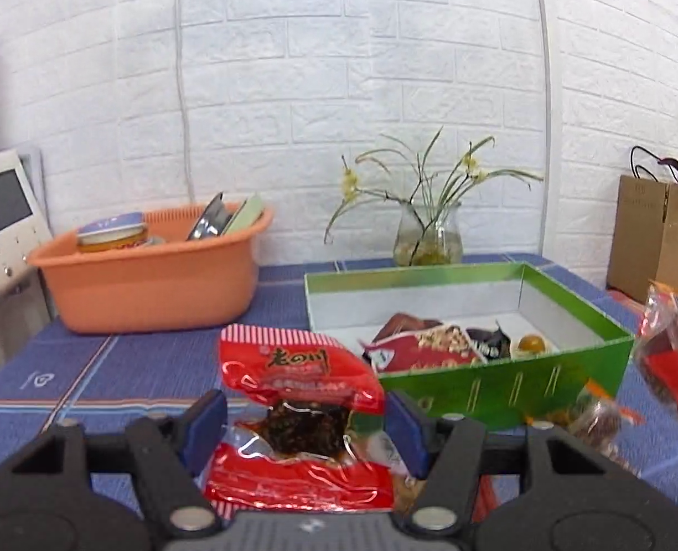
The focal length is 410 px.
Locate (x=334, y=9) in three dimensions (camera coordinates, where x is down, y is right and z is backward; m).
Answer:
(-0.452, -0.001, -0.594)

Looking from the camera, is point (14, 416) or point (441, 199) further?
point (441, 199)

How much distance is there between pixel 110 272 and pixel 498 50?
730mm

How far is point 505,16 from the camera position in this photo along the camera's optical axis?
61.9 centimetres

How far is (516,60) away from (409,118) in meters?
0.255

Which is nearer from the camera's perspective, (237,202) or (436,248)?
(436,248)

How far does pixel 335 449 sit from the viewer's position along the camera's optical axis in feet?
0.437

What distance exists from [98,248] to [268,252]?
0.309 meters

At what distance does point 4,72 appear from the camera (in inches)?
20.69

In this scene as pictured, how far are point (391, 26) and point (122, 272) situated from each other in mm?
575

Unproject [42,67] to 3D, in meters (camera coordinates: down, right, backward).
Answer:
(-0.399, -0.538, -0.544)

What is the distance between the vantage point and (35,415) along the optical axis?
12.11 inches

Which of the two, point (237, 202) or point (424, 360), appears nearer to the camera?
point (424, 360)

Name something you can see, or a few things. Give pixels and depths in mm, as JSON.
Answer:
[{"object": "green box", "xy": [497, 395], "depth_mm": 287}, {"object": "plant", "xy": [428, 240], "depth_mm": 616}, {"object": "orange basin", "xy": [154, 276], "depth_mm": 434}, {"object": "red snack packet", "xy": [300, 417], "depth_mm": 139}, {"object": "brown cardboard box", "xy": [663, 240], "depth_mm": 635}]

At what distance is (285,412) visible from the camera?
0.140 metres

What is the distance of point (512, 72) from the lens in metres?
0.658

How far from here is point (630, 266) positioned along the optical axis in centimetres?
73.6

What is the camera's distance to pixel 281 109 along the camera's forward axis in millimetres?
644
